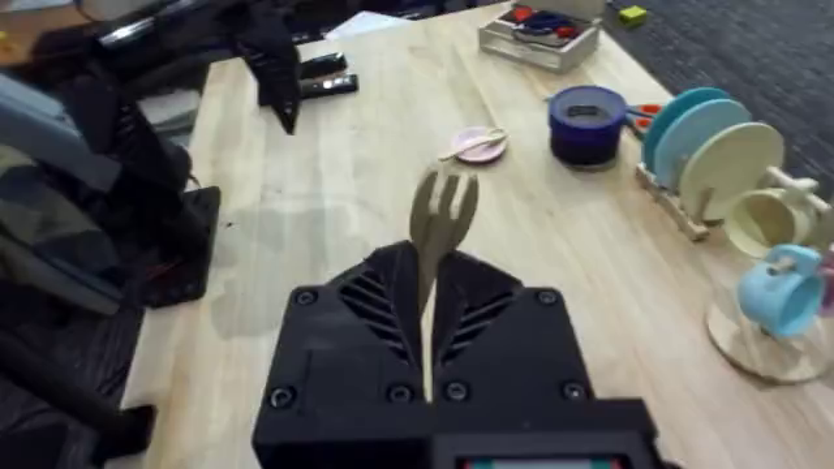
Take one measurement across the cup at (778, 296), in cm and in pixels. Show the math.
Actual size: about 6.6 cm
Opposite edges: (763, 327), (803, 247)
Apparent size = sqrt((803 - 763)^2 + (327 - 247)^2) = 89 px
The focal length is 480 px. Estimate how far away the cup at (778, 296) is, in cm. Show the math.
Depth = focal length * actual size / apparent size = 480 * 6.6 / 89 = 35.6 cm
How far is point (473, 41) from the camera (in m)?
0.927
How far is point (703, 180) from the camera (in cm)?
50.1
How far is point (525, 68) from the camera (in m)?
0.833
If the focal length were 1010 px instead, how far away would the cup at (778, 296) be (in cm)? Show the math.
Depth = focal length * actual size / apparent size = 1010 * 6.6 / 89 = 74.9 cm
